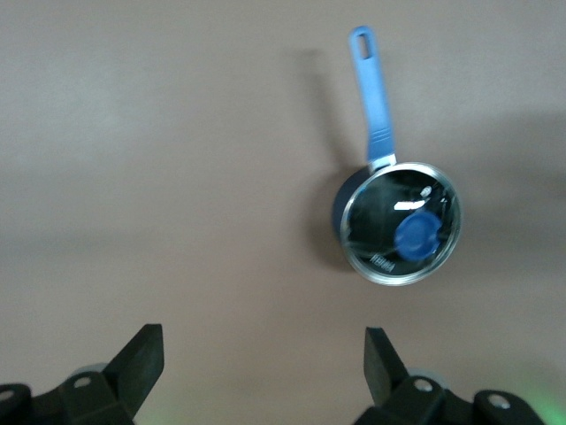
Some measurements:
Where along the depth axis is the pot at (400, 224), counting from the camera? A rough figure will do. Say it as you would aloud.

Forty-three centimetres.

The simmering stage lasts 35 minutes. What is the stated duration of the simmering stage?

35 minutes

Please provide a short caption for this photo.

A lidded saucepan before two gripper fingers

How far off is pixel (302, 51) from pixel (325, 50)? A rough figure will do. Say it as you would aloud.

Three centimetres.

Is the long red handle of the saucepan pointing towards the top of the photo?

Yes, but the handle is blue.

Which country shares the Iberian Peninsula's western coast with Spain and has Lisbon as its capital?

The country is Portugal.

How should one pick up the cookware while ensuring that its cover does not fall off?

Grip the handle and keep it level.

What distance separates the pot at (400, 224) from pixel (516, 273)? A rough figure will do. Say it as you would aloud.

Thirty-four centimetres.

